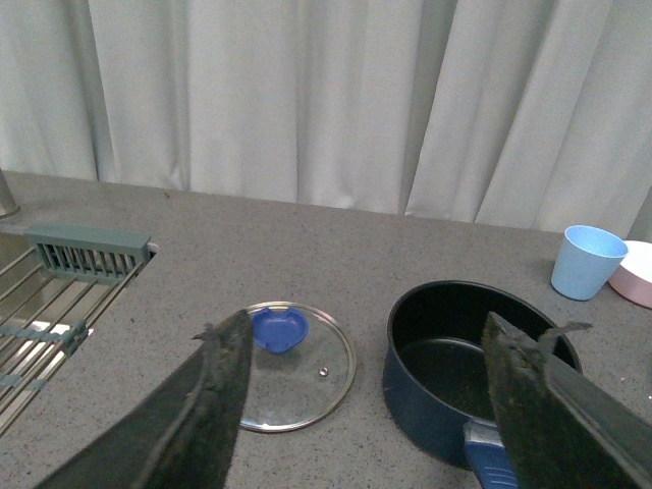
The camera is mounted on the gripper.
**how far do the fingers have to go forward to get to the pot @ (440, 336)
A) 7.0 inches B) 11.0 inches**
B

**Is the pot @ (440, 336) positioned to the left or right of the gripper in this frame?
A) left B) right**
B

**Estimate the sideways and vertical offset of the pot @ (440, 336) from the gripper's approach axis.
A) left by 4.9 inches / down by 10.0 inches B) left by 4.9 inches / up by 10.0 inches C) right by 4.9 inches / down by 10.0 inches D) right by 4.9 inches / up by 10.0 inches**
C

